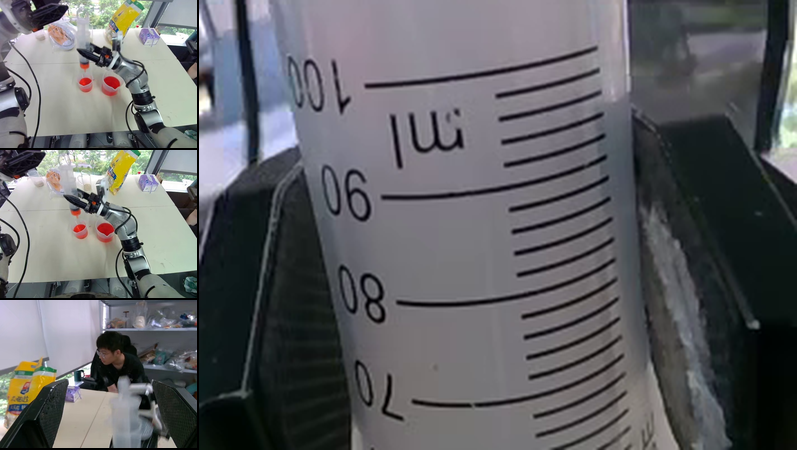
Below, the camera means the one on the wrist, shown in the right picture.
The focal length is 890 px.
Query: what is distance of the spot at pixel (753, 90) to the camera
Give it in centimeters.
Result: 92.2 centimeters
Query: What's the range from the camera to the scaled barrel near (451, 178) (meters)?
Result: 0.075 meters
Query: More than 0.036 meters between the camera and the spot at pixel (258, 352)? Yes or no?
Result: yes
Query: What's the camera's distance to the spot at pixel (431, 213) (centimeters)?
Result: 7.6 centimeters
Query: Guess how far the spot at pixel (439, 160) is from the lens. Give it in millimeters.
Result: 75 millimeters
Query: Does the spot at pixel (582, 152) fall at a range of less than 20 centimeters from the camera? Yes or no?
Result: yes
